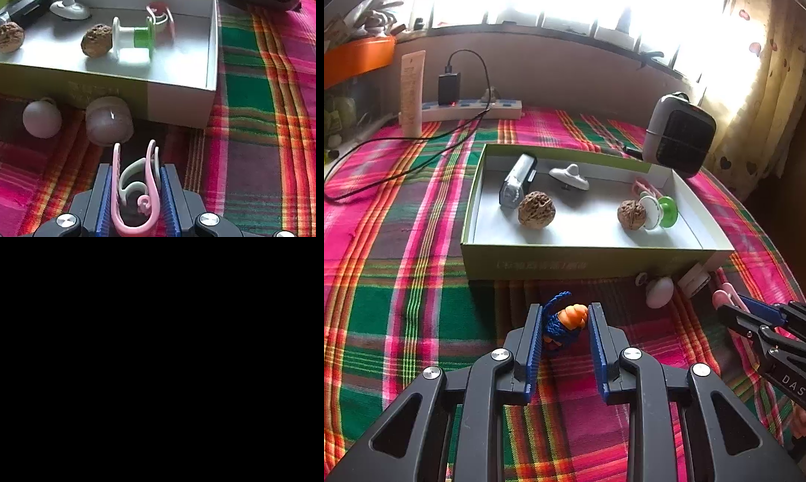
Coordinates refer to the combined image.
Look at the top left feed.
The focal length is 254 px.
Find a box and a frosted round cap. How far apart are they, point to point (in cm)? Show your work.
Box: pixel (177, 103), depth ≈ 14.5 cm
Frosted round cap: pixel (109, 120), depth ≈ 13.7 cm
Difference across the image ≈ 3.9 cm
Depth difference = 14.5 - 13.7 = 0.8 cm
Straight-line distance = √(difference across the image² + depth difference²) = √(3.9² + 0.8²) = 4.0 cm
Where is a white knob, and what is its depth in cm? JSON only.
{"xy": [42, 119], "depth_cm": 14.7}
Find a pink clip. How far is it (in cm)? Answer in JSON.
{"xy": [135, 198], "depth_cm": 11.4}
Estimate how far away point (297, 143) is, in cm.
14.5
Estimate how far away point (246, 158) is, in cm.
14.2
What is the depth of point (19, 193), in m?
0.134
